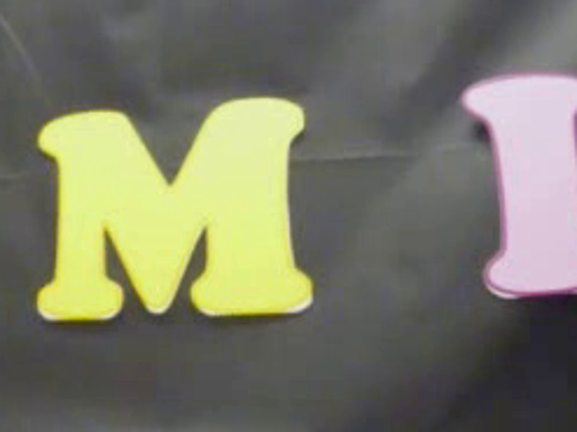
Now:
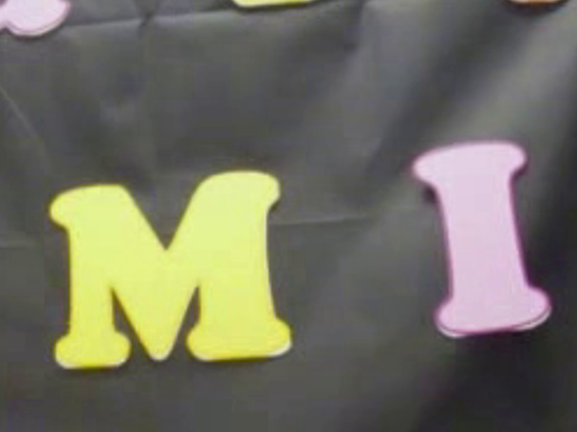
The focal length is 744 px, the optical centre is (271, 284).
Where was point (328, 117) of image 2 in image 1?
[363, 41]
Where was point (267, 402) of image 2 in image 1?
[282, 368]
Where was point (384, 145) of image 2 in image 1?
[427, 74]
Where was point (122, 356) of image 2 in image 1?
[115, 308]
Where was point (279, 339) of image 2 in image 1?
[298, 294]
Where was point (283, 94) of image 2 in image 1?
[312, 13]
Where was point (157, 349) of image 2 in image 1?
[156, 301]
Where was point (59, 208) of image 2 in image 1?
[49, 136]
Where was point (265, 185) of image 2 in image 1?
[287, 114]
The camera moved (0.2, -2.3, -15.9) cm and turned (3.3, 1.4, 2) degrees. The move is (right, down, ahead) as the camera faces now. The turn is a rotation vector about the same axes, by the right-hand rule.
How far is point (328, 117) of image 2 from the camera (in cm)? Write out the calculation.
Same point in image 1: (363, 41)
Lens distortion: too large to triangulate
Depth ≈ 111.5 cm
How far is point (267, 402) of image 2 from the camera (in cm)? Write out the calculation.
Same point in image 1: (282, 368)
Lens distortion: too large to triangulate
Depth ≈ 104.8 cm
